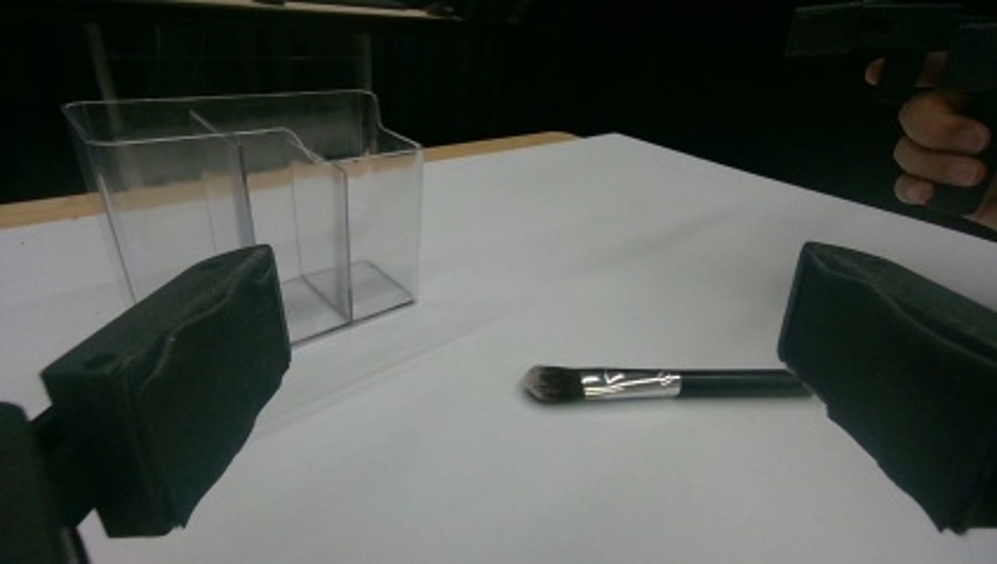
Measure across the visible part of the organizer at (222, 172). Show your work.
Actual span: about 12.3 cm
Opposite edges: (109, 225), (419, 212)
Apparent span = sqrt((419 - 109)^2 + (225 - 212)^2) = 310 px
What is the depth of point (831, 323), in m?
0.071
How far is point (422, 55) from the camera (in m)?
2.326
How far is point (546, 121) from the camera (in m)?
1.525
